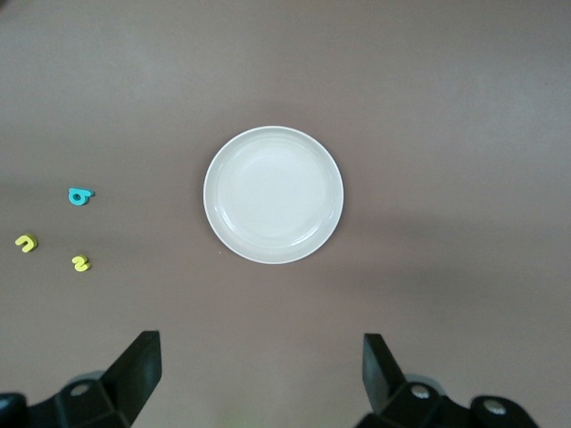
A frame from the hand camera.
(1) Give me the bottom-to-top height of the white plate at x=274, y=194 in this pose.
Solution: 2.1 cm
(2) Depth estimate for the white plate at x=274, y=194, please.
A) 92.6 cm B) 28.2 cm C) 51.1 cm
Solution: C) 51.1 cm
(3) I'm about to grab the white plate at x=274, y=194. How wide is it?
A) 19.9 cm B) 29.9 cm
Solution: A) 19.9 cm
